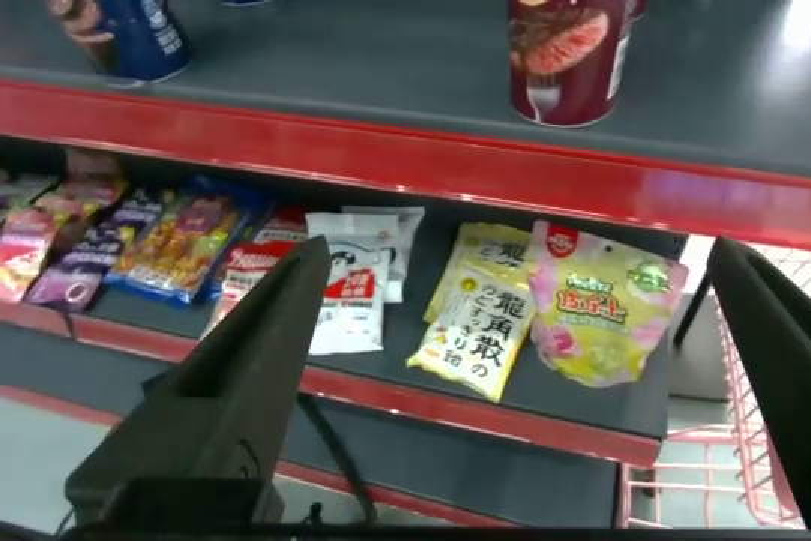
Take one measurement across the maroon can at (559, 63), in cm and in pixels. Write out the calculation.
Physical size ≈ 5.9 cm
Edge pixels: (511, 63), (622, 63)
Size in pixels = 622 − 511 = 111 px
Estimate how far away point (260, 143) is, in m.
0.329
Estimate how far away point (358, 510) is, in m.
0.987
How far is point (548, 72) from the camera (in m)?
0.259
